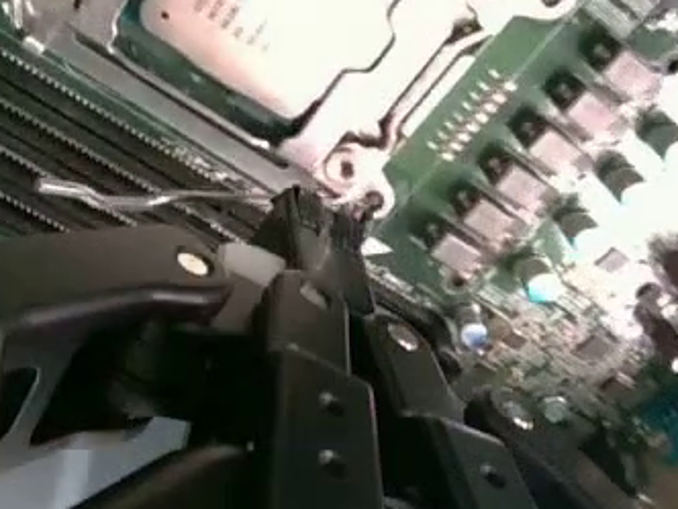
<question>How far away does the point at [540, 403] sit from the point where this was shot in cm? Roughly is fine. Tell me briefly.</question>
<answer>The depth is 22 centimetres.</answer>
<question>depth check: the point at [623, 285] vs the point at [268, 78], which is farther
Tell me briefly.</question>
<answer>The point at [623, 285] is more distant.</answer>
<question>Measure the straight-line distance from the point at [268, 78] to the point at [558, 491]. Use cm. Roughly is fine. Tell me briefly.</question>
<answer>Roughly 9 centimetres.</answer>
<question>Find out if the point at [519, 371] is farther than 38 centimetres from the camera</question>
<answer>No.</answer>
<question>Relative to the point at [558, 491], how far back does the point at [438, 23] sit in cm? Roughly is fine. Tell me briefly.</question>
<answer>It's 5 centimetres deeper.</answer>
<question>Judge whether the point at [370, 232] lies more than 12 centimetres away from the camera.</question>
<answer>Yes.</answer>
